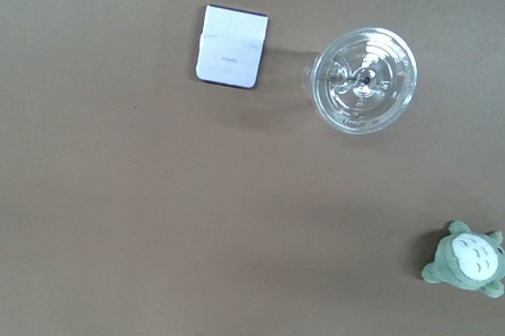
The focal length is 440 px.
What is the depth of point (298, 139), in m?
0.572
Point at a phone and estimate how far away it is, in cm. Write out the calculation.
Pixel: (231, 45)
Edge pixels: (223, 85), (237, 11)
Size in the image = sqrt((237 - 223)^2 + (85 - 11)^2) = 75 px
Actual size ≈ 8.7 cm
Distance = focal length * actual size / size in the image = 440 * 8.7 / 75 = 51.0 cm
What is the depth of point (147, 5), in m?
0.525
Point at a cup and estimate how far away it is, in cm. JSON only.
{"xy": [364, 79], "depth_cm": 41.3}
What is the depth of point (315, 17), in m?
0.527
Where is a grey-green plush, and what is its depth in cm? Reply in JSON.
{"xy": [469, 261], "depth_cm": 55.1}
